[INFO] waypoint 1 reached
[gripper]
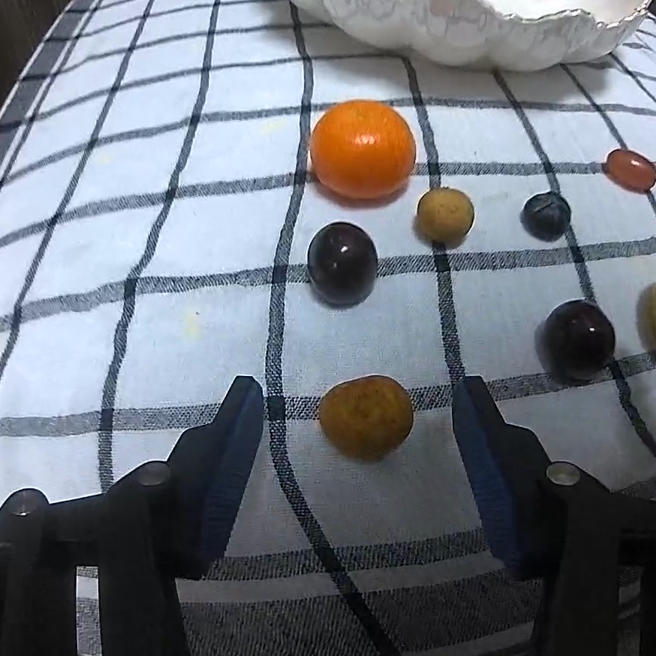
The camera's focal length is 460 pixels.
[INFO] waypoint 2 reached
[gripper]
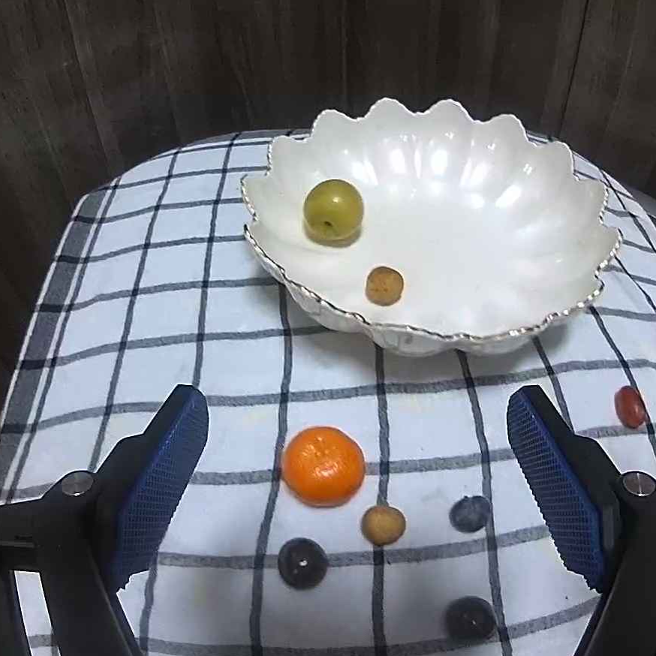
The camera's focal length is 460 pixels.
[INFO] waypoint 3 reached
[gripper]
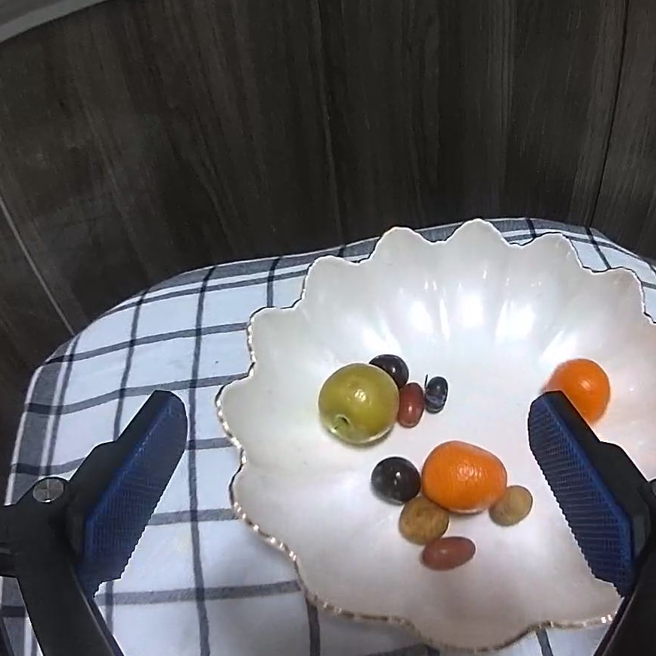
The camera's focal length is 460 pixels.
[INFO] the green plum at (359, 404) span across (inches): 2
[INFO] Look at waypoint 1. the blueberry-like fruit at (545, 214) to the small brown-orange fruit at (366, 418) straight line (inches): 5
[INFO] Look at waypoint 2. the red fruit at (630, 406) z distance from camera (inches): 10
